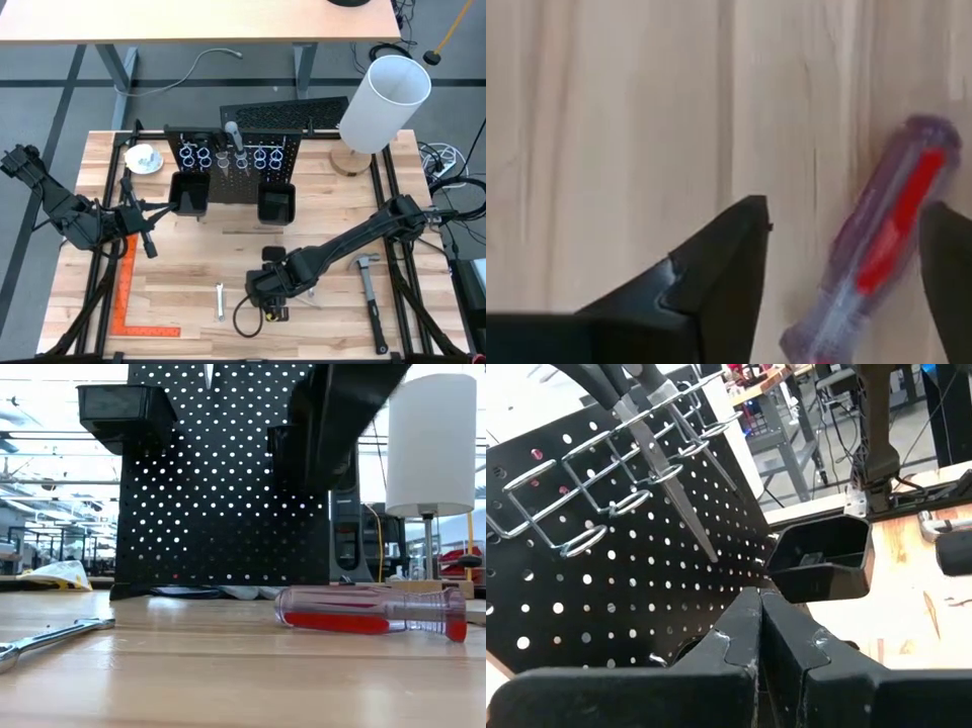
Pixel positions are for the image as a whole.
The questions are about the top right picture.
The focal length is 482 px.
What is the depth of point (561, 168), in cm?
20.5
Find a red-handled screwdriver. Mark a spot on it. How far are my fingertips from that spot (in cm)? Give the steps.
Where the fingertips would meet: pixel (847, 213), depth ~ 10.9 cm
Red-handled screwdriver: pixel (872, 241), depth ~ 18.3 cm
Ahead = object depth - fingertip depth = 18.3 - 10.9 = 7.4 cm
Right of the fingertips ~ 1.7 cm
Down from the fingertips ~ 2.3 cm
Distance = sqrt(ahead**2 + right**2 + down**2) = sqrt(7.4**2 + 1.7**2 + 2.3**2) = 7.9 cm
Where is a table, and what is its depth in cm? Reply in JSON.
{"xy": [558, 85], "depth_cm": 20.4}
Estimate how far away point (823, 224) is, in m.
0.20
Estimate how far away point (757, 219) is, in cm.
9.1
